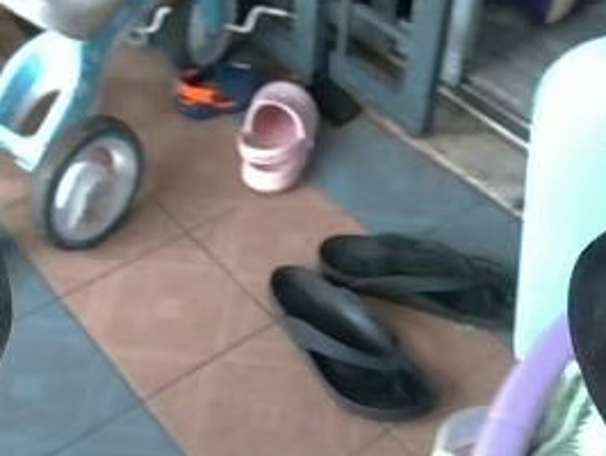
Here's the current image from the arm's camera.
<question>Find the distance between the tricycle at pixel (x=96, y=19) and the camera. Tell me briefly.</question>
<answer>Looks like 1.126 m.</answer>
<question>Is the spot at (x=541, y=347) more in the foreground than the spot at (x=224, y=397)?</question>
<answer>Yes.</answer>
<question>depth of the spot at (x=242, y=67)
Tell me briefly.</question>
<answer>It's about 1.345 m away.</answer>
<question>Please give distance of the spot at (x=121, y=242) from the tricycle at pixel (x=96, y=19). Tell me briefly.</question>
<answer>0.281 m or so.</answer>
